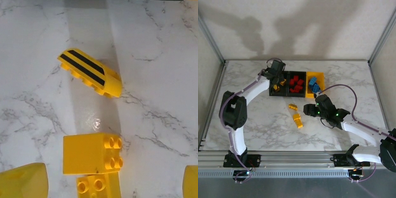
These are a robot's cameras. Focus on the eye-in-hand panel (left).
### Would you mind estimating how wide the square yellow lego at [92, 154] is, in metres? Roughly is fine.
0.03 m

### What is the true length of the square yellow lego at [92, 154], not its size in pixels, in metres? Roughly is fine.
0.05 m

